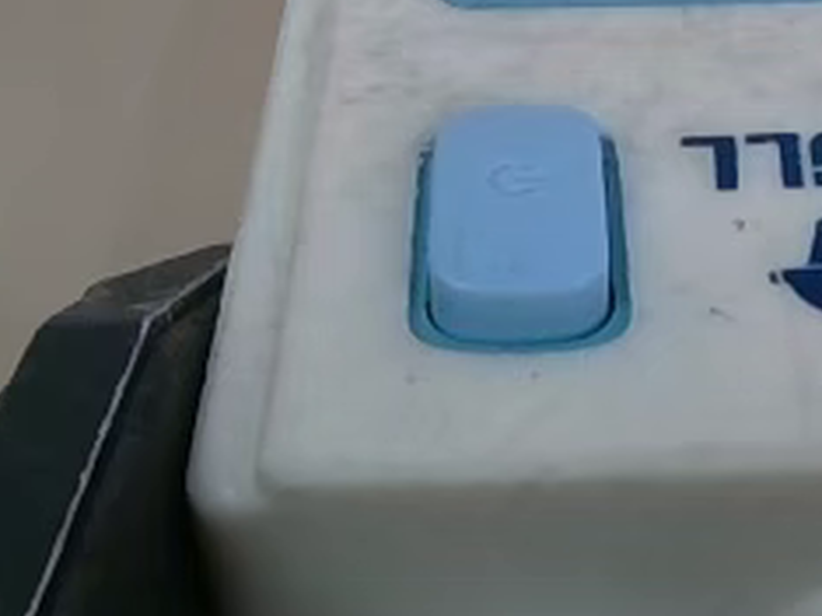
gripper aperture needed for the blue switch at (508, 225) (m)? 0.01 m
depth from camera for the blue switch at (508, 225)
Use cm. 8 cm
